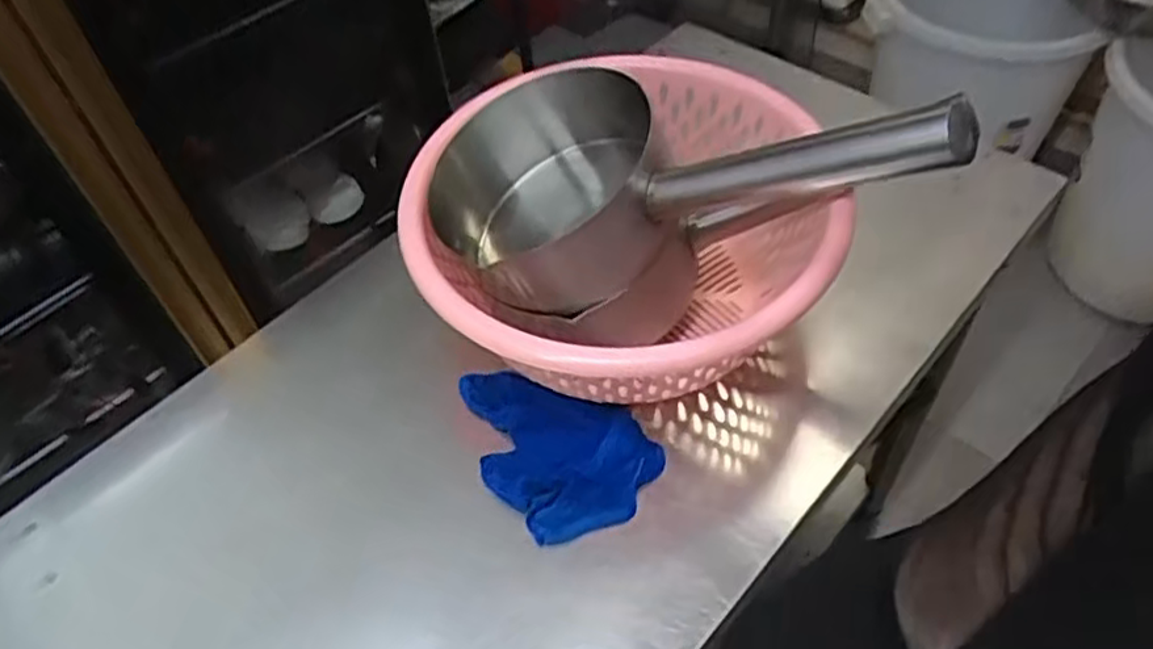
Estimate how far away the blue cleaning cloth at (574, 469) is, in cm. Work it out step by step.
Opposite edges: (480, 459), (666, 458)
Real size: about 15.4 cm
Apparent size = sqrt((666 - 480)^2 + (459 - 458)^2) = 186 px
Focal length: about 820 px
Depth = focal length * real size / apparent size = 820 * 15.4 / 186 = 67.9 cm
